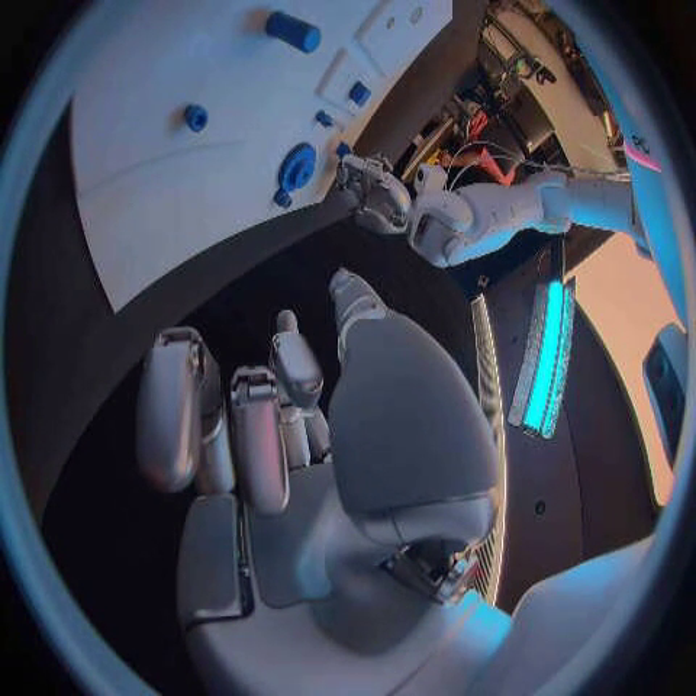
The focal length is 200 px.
Does the gap between the lens and the spot at (471, 292) exceed 130cm?
Yes

Say the depth of the spot at (467, 282).
227.6cm

What is the depth value of the spot at (311, 215)?
40.1cm

What depth does the camera see the spot at (283, 158) at?
19.0cm

How far away does the spot at (226, 213) sit from the point where this was shot?
18.2cm

Which is closest to the camera between the spot at (289, 228) and the spot at (511, 332)?
The spot at (289, 228)

Q: distance between the spot at (467, 282) and the spot at (226, 213)?
284.1cm

